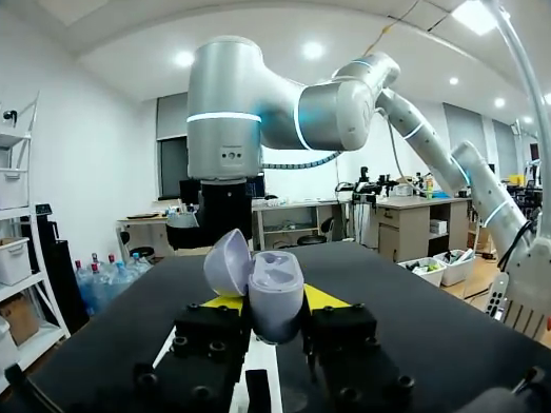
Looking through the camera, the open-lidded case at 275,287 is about 0.3 ft away.
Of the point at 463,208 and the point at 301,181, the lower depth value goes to the point at 463,208.
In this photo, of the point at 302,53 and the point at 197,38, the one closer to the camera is the point at 197,38.
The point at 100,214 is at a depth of 6.1 ft.
